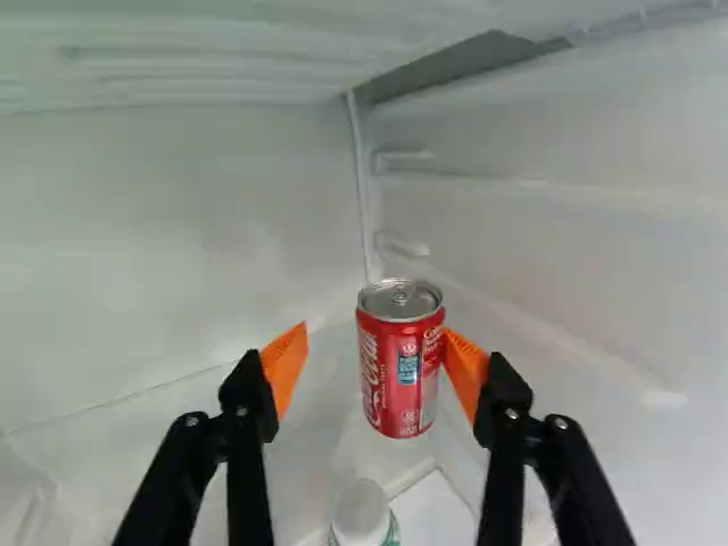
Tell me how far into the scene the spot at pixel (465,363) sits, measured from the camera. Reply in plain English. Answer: The camera is 14.9 cm from the spot at pixel (465,363).
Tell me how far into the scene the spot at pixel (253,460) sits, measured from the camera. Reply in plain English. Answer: The camera is 9.7 cm from the spot at pixel (253,460).
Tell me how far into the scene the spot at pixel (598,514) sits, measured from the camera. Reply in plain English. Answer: The camera is 8.0 cm from the spot at pixel (598,514).
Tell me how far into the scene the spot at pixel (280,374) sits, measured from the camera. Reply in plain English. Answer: The camera is 14.3 cm from the spot at pixel (280,374).
